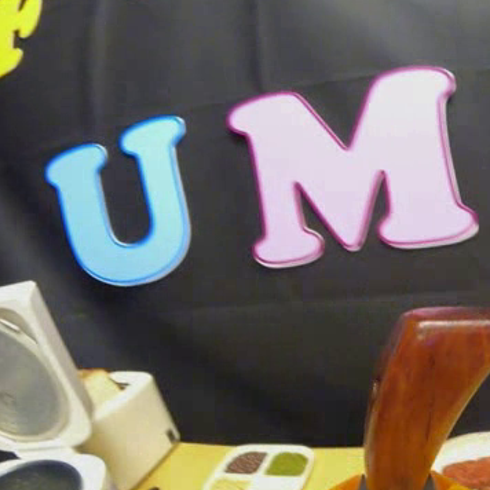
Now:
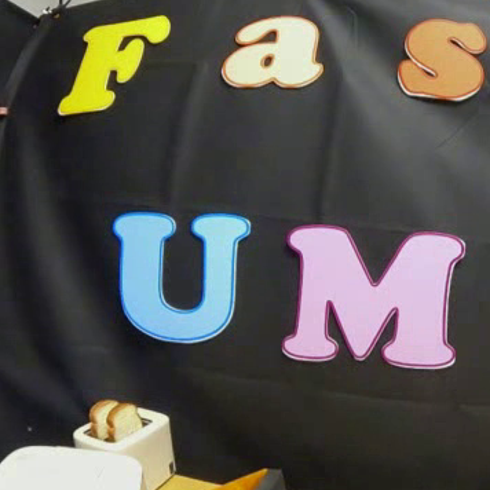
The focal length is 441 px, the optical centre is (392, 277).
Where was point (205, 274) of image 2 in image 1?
[149, 194]
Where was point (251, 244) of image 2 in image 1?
[189, 143]
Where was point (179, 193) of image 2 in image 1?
[102, 116]
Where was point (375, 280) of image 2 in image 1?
[345, 142]
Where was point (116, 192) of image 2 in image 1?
[40, 140]
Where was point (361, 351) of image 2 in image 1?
[352, 238]
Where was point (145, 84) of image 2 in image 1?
[49, 29]
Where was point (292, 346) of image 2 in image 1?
[266, 251]
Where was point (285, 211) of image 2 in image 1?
[220, 94]
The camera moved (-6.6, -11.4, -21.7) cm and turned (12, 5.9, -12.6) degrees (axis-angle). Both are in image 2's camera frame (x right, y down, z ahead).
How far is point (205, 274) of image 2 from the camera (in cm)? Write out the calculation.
Same point in image 1: (149, 194)
Lens distortion: too large to triangulate
Depth by eye: about 88.4 cm
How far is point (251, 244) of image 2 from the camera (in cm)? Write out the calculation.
Same point in image 1: (189, 143)
Lens distortion: too large to triangulate
Depth by eye: about 89.0 cm
